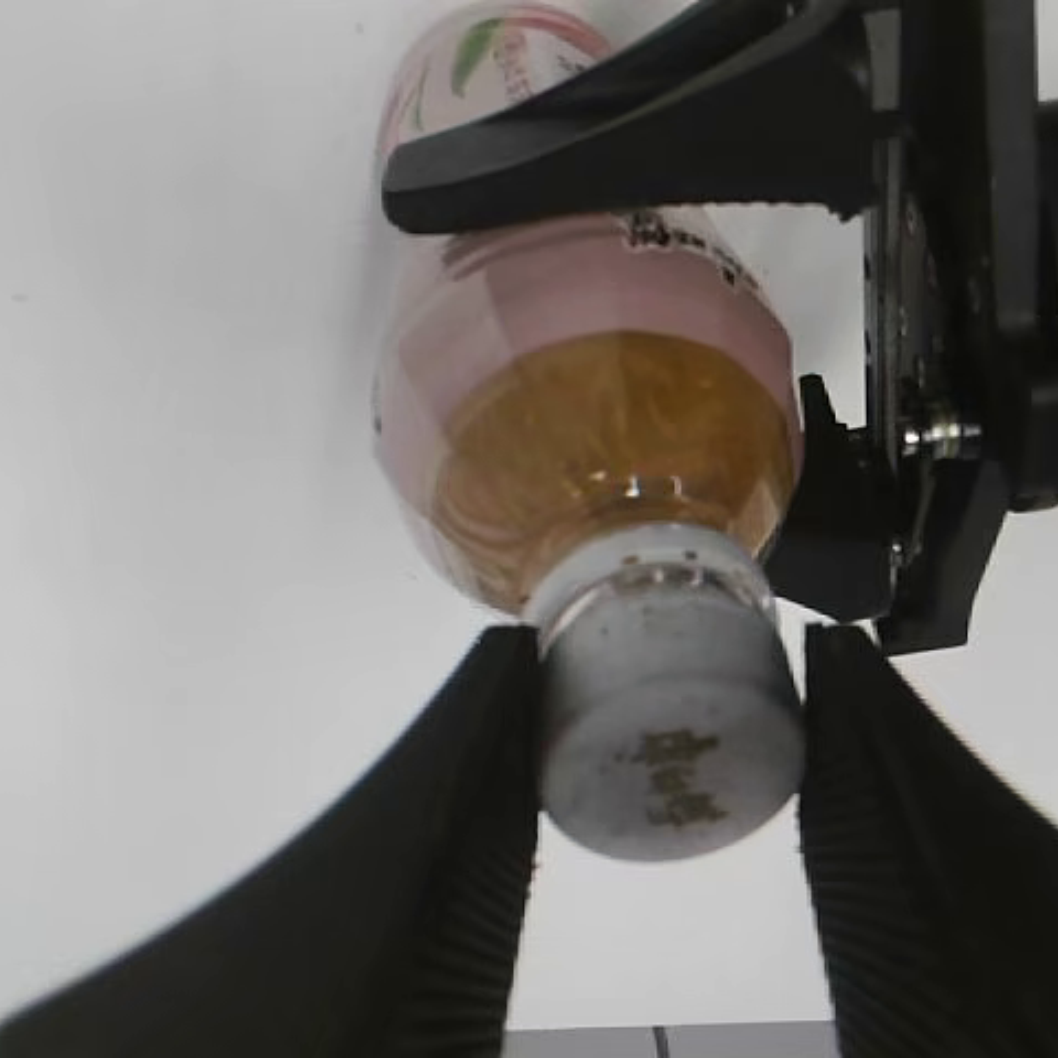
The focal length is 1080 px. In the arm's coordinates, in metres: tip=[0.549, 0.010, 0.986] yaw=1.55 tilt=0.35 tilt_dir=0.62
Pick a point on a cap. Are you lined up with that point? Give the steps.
Cap: pixel (671, 739)
Going straight down, the gripper lands at: (675, 715)
Offset right in the image: about -0.003 m
Offset up in the image: about 0.011 m (as if seen from straight overhead; perspective puts the point's pixel below the landing spot)
Image right, in the arm's axes = (cos(yaw), sin(yaw)) = (cos(1.55), sin(1.55)) = (0.021, 1.000)
Image up, in the arm's axes = (-sin(yaw), cos(yaw)) = (-1.000, 0.021)
Move = offset right * image right + offset up * image up = -0.003 * (0.021, 1.000) + 0.011 * (-1.000, 0.021) = (-0.011, -0.003) m
New position = tip + move = (0.549, 0.010) + (-0.011, -0.003) = (0.538, 0.007) m
Distance to move = sqrt((-0.011)^2 + (-0.003)^2) = 0.011 m
Lined up (within 0.02 m)? 0.011 < 0.02, so yes
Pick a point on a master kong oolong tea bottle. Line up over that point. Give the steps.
Master kong oolong tea bottle: pixel (583, 452)
Going straight down, the gripper lands at: (675, 715)
Offset right in the image: about -0.005 m
Offset up in the image: about 0.017 m
Image right, in the arm's axes = (cos(yaw), sin(yaw)) = (cos(1.55), sin(1.55)) = (0.021, 1.000)
Image up, in the arm's axes = (-sin(yaw), cos(yaw)) = (-1.000, 0.021)
Move = offset right * image right + offset up * image up = -0.005 * (0.021, 1.000) + 0.017 * (-1.000, 0.021) = (-0.017, -0.005) m
New position = tip + move = (0.549, 0.010) + (-0.017, -0.005) = (0.532, 0.005) m
Distance to move = sqrt((-0.017)^2 + (-0.005)^2) = 0.018 m
Lined up to begin with (within 0.02 m)? 0.018 < 0.02, so yes
